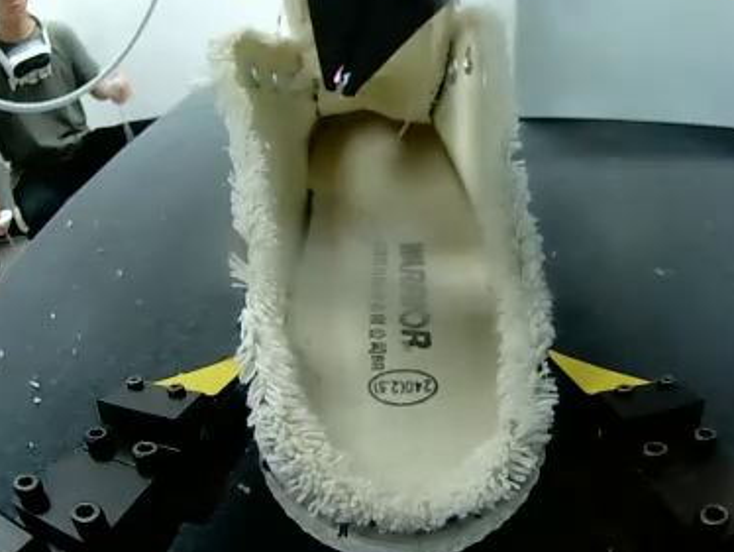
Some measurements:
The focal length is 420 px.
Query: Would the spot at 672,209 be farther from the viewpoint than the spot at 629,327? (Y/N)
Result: Y
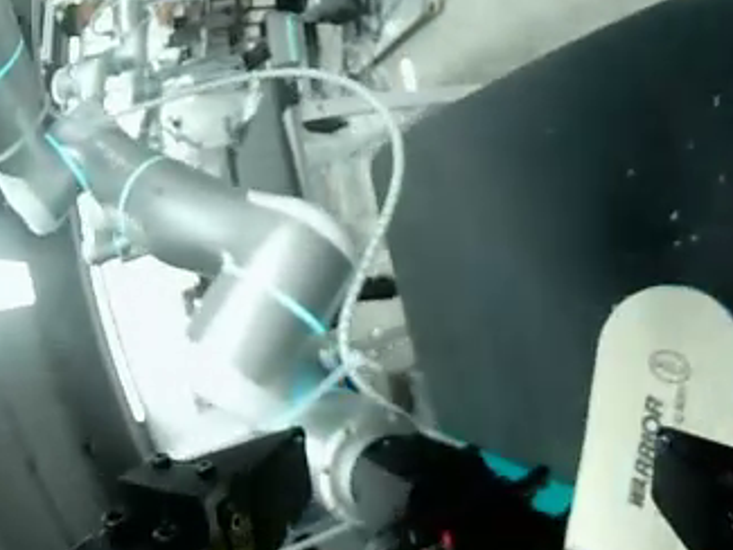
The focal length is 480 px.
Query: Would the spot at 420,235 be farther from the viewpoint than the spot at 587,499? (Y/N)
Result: Y
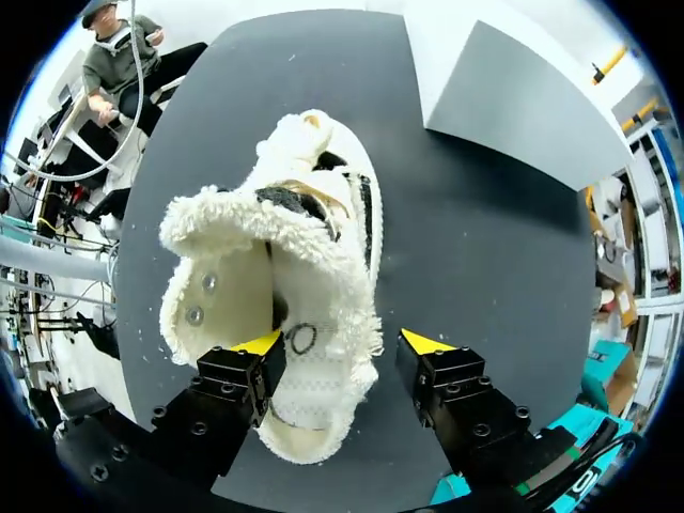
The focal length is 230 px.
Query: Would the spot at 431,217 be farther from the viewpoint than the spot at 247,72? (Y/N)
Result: N
